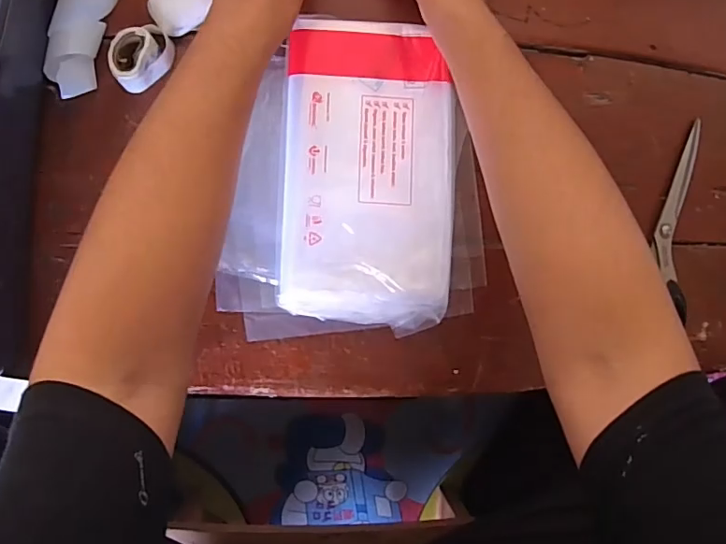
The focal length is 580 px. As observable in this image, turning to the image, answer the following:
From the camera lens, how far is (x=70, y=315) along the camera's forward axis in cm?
23.6

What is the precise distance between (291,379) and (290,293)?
0.216 ft

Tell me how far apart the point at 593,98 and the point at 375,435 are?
0.476m

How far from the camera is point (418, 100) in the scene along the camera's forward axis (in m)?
0.403

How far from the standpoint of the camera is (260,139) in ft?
1.324

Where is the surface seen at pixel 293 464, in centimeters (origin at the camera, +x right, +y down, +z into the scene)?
(-8.7, 24.9, 71.0)

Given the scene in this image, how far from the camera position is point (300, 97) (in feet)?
1.311

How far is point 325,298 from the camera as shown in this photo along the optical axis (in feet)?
1.314

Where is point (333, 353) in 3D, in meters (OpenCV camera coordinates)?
(-0.021, 0.060, 0.419)

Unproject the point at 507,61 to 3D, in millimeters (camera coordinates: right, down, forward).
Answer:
(87, -123, 315)

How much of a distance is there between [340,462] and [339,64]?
0.508 m

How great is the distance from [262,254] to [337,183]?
0.241ft

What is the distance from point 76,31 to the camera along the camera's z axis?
360 millimetres

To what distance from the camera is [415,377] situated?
1.397 ft

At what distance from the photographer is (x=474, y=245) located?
42.2 cm

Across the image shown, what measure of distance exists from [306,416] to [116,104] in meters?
0.447

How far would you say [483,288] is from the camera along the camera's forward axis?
0.430 m
